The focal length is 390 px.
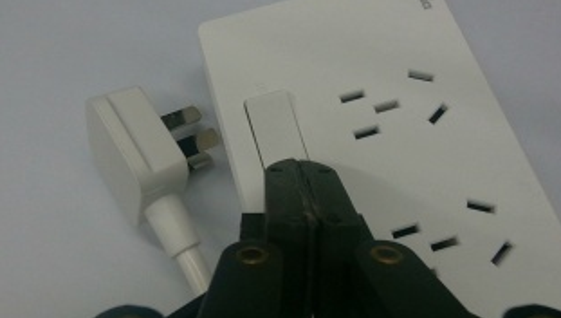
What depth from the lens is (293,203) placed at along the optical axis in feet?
0.264

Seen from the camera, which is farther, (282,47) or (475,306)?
(282,47)

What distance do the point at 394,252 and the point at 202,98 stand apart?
0.103 meters

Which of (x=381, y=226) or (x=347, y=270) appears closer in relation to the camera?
(x=347, y=270)

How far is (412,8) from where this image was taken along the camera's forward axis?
0.441 feet

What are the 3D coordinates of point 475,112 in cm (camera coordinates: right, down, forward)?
(5.9, -1.4, 12.2)

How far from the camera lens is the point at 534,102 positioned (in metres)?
0.150

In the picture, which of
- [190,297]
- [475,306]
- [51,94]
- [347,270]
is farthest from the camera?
[51,94]

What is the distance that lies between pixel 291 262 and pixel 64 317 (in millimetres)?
95

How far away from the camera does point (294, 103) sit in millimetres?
123

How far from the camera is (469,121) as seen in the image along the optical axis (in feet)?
0.396

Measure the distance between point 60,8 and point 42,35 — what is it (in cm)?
1.5

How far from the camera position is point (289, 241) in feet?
0.246

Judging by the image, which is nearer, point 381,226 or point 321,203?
point 321,203

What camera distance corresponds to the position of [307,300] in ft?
0.255

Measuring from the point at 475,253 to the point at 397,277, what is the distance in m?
0.055

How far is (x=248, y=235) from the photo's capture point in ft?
0.270

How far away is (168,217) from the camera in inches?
4.46

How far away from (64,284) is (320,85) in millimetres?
108

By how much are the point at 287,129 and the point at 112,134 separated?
0.050 m

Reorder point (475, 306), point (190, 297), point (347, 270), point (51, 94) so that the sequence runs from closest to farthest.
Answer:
point (347, 270)
point (475, 306)
point (190, 297)
point (51, 94)

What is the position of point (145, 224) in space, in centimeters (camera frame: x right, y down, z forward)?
(-4.8, 2.3, 13.5)

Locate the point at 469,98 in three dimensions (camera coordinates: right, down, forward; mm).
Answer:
(58, -18, 123)
